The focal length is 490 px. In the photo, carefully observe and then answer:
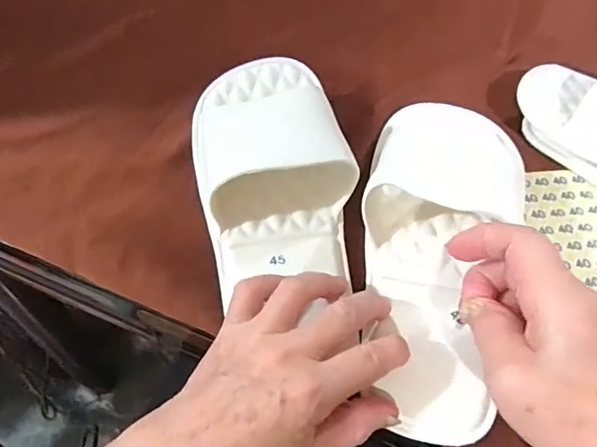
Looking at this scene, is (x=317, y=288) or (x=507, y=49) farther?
(x=507, y=49)

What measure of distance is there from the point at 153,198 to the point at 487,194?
23.0cm

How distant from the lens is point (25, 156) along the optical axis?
36.9 centimetres

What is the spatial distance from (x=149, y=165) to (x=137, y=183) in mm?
21

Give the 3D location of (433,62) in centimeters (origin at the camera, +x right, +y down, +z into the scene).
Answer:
(11.9, -14.2, 45.8)

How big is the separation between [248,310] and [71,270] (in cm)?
14.1

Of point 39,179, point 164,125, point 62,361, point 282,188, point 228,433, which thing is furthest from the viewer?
point 62,361

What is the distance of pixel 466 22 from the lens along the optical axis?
19.66 inches

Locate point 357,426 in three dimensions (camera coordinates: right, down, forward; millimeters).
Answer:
(31, 106, 250)

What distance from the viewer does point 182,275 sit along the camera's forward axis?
328 mm

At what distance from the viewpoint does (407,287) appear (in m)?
0.310

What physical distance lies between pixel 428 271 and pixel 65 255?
0.803ft

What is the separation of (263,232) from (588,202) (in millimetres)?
237

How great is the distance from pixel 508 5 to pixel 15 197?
491 mm

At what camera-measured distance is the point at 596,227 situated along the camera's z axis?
1.174 ft

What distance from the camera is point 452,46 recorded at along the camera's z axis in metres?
0.474

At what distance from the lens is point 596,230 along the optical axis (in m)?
0.357

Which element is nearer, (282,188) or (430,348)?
(430,348)

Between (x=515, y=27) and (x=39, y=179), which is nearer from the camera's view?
(x=39, y=179)

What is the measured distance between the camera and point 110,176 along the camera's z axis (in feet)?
1.208

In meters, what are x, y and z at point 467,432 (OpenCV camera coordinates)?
(0.092, 0.115, 0.267)

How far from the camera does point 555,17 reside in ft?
1.674

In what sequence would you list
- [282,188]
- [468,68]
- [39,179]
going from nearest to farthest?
[282,188] → [39,179] → [468,68]
